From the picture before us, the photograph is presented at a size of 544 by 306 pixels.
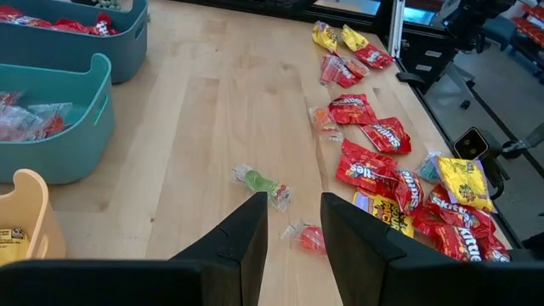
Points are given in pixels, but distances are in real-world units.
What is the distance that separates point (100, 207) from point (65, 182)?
4.4cm

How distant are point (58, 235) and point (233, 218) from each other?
214mm

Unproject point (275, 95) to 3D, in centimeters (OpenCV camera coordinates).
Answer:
(0.3, -9.8, 44.9)

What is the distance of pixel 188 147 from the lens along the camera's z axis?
1.133ft

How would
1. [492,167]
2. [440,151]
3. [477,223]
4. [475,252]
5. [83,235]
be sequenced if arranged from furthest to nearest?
[440,151]
[492,167]
[477,223]
[475,252]
[83,235]

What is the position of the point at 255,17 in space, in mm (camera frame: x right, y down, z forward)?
(-43, -316, 627)

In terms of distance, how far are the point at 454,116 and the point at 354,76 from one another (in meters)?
2.049

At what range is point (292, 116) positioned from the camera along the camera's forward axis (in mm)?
422

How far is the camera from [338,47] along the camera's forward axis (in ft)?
1.986

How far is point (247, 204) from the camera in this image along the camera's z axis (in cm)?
9.1

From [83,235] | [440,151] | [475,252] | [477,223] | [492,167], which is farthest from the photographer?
[440,151]

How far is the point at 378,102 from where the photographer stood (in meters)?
0.490

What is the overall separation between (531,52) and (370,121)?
3764 millimetres

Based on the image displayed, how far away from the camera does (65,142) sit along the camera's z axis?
0.772 ft

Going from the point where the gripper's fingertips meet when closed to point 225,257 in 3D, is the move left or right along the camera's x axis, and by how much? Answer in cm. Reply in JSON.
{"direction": "left", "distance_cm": 2.0}

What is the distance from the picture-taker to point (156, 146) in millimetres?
337

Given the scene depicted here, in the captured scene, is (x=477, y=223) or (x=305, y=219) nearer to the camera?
(x=305, y=219)

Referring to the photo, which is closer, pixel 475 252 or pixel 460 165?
pixel 475 252

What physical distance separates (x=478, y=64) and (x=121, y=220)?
3608 mm

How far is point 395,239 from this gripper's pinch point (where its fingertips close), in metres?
0.047

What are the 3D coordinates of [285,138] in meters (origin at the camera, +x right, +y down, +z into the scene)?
(0.015, -0.023, 0.386)

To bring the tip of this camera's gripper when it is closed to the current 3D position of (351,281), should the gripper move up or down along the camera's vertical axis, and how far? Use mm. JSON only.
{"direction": "down", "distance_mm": 18}

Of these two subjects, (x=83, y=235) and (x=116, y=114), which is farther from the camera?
(x=116, y=114)

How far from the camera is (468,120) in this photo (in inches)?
84.27

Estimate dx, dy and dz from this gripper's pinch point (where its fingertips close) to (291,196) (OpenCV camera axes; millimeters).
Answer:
(11, 29, 213)

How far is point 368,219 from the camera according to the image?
7.8cm

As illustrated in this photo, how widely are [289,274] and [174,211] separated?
0.132m
